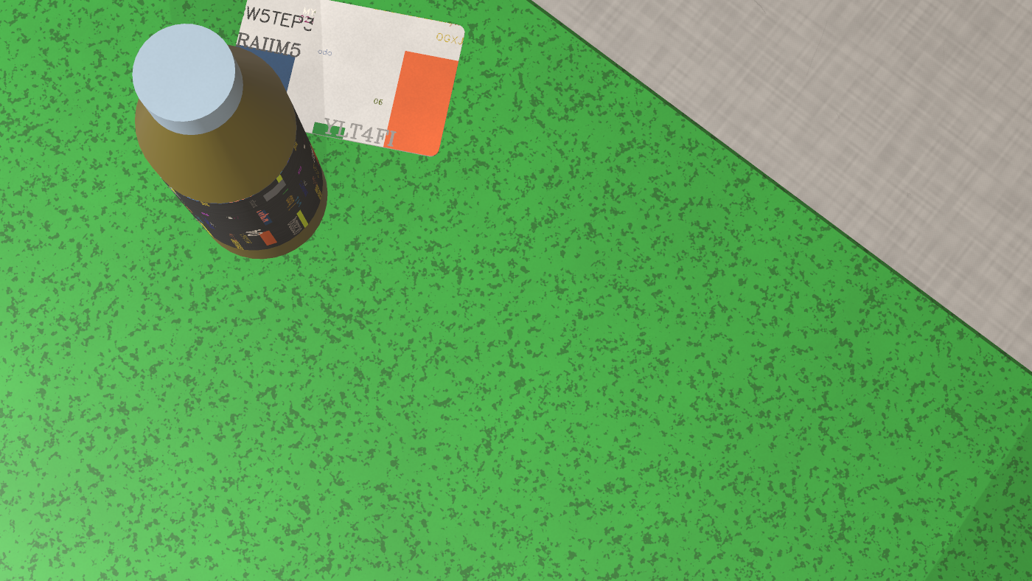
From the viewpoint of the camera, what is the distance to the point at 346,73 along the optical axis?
59.0 cm

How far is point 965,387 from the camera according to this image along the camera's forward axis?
566mm

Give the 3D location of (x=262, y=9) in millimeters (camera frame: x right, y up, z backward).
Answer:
(-99, 109, -596)

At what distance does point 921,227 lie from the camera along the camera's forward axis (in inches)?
49.63

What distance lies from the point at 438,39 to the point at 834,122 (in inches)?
29.46

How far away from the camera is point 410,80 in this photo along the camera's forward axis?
1.935 ft

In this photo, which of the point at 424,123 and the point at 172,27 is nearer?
the point at 172,27

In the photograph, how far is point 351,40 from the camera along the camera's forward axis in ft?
1.946

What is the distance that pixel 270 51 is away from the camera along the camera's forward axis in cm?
59.2

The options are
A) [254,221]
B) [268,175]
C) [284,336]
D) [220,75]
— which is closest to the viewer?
[220,75]

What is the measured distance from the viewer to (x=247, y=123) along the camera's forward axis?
0.467 metres

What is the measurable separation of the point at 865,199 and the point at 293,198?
2.708 feet

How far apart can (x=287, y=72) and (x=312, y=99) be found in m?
0.015

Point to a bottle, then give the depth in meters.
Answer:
(227,141), 0.466 meters

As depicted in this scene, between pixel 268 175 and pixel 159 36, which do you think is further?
pixel 268 175

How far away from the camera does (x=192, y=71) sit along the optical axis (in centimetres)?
44.6

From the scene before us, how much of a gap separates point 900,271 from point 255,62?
0.869 m

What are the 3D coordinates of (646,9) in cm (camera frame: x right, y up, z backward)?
(11.1, 23.9, -129.9)
